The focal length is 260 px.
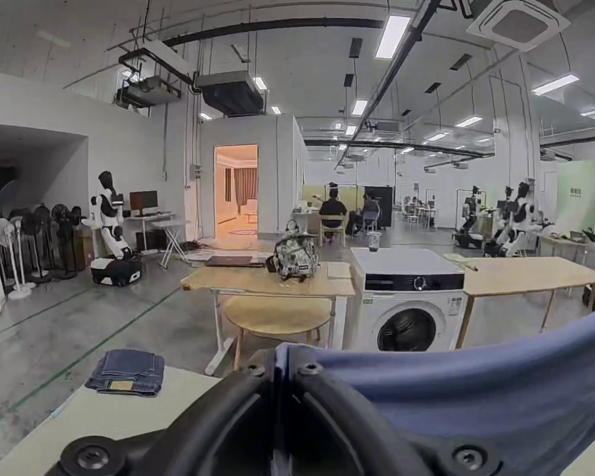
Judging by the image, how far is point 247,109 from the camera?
5.335m

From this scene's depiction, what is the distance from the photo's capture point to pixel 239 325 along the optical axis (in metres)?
1.511

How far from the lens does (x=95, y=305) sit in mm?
2333

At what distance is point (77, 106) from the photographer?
294.7 centimetres

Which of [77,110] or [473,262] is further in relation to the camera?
[77,110]

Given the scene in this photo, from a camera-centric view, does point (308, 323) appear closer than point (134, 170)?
Yes

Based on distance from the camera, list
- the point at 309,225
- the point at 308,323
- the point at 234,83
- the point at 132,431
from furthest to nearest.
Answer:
the point at 309,225 → the point at 234,83 → the point at 308,323 → the point at 132,431

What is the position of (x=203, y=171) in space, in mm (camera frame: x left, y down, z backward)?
(2303, -1635, -6011)

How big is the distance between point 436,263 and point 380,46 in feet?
11.001

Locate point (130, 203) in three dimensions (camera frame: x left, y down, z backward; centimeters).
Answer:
(319.9, -66.7, -432.7)

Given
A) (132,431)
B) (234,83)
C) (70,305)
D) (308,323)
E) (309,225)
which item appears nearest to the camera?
(132,431)

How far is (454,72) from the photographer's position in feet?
19.559

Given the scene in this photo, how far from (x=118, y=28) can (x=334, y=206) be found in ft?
20.229

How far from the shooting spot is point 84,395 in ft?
1.844

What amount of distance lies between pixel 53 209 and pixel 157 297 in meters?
2.675

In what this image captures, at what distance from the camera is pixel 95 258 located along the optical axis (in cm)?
365.9

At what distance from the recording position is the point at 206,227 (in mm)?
6220

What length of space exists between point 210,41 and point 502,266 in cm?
672.1

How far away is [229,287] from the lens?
4.413ft

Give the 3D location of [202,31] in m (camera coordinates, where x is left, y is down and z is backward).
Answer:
(1.320, -3.012, -2.860)

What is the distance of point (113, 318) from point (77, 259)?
2155 millimetres

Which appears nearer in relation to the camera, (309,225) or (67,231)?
(67,231)

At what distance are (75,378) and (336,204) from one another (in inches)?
202.96
